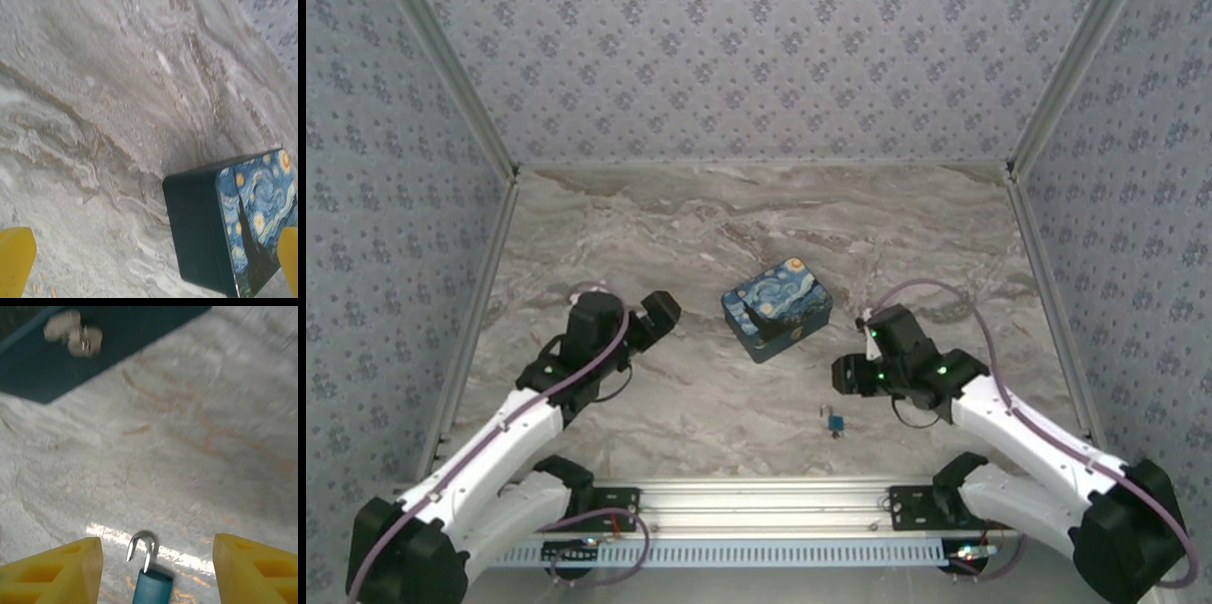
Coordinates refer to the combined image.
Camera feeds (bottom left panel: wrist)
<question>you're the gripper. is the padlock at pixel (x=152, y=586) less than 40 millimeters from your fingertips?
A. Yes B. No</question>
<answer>B. No</answer>
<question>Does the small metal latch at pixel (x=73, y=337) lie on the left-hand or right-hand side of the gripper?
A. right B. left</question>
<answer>B. left</answer>
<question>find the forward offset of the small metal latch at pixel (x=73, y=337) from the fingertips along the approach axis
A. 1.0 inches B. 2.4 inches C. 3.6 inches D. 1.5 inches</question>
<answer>C. 3.6 inches</answer>
